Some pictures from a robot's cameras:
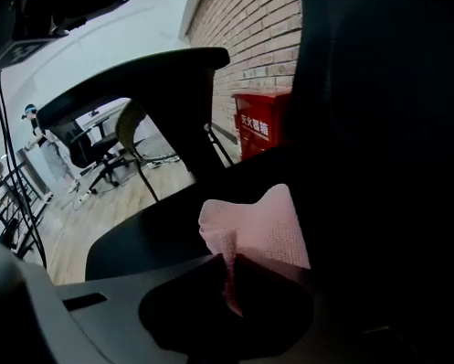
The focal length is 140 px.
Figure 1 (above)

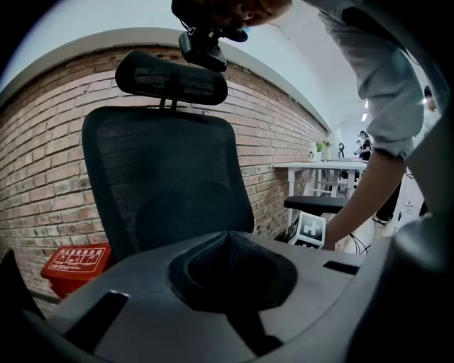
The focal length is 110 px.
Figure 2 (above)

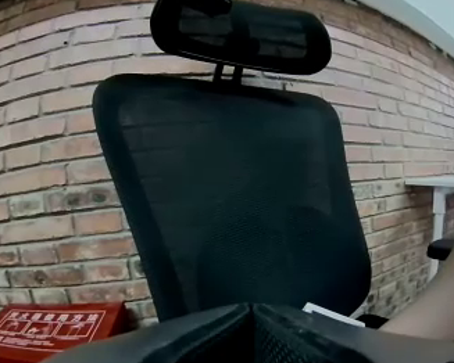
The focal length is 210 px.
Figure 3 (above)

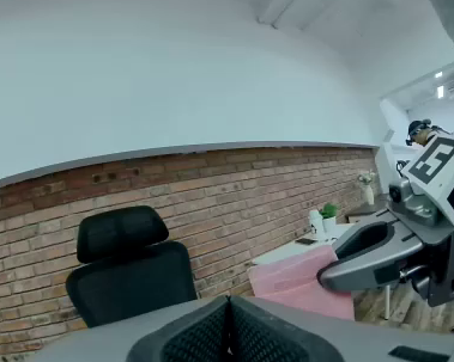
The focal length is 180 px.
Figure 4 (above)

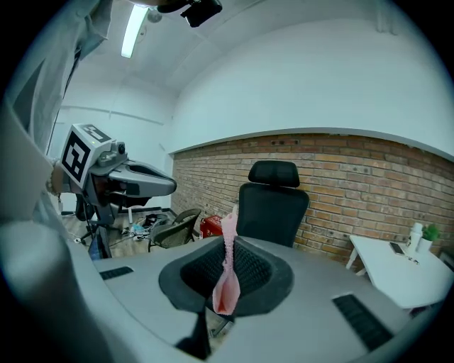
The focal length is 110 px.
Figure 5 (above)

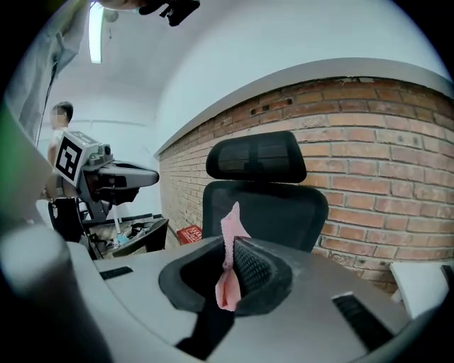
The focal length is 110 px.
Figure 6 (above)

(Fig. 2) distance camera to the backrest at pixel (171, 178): 12.3 inches.
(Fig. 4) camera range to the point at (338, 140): 74.6 inches.
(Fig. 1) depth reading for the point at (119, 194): 49.6 inches.
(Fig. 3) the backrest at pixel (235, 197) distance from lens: 15.5 inches.
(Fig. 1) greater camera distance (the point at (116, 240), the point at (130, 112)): The point at (130, 112).
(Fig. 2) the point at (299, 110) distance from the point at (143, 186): 75.0 inches.
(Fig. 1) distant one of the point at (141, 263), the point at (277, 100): The point at (277, 100).
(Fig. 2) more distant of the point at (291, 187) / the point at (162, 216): The point at (291, 187).
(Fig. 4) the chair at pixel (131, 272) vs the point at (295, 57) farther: The point at (295, 57).
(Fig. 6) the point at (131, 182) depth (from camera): 5.5 inches.
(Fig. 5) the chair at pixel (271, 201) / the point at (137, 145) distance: 128.2 inches.
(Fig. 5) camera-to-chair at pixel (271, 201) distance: 34.6 inches.
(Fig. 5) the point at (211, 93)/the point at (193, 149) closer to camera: The point at (211, 93).
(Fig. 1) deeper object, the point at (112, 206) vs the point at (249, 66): The point at (112, 206).
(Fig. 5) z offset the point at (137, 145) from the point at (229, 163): 30.7 inches.
